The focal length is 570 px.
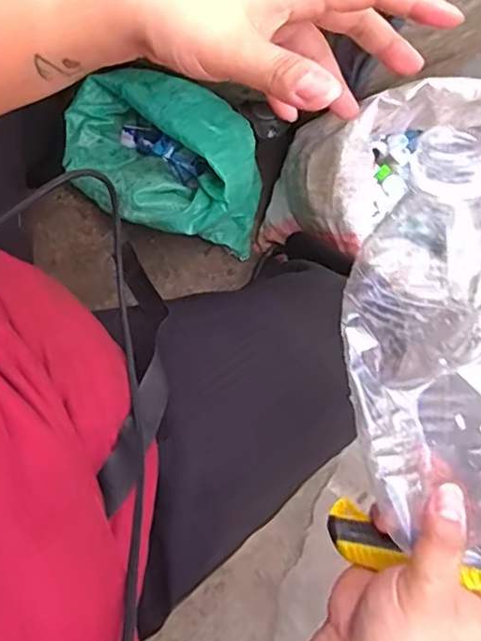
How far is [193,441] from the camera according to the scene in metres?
0.472

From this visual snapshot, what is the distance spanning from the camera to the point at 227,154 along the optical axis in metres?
0.806

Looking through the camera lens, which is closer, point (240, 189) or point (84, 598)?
point (84, 598)

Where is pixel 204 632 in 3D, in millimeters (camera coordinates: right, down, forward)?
(-70, 438, 1006)

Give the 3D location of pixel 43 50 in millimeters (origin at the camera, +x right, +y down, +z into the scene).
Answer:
(-95, -130, 243)

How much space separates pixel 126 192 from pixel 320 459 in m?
0.493

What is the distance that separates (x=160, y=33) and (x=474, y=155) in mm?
145

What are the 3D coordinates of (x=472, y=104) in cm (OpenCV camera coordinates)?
(31.6, -31.0, 80.4)

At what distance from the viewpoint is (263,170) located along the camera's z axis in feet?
3.142

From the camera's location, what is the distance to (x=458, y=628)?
34.5cm

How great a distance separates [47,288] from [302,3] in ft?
0.989

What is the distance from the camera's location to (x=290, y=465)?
51.0 centimetres

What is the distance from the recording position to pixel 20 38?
23.9 centimetres

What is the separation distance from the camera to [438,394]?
0.363 m

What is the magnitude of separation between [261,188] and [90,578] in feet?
2.526

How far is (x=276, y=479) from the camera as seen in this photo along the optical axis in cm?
51.4

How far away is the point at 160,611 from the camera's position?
19.55 inches

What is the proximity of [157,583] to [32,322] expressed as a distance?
0.714 ft
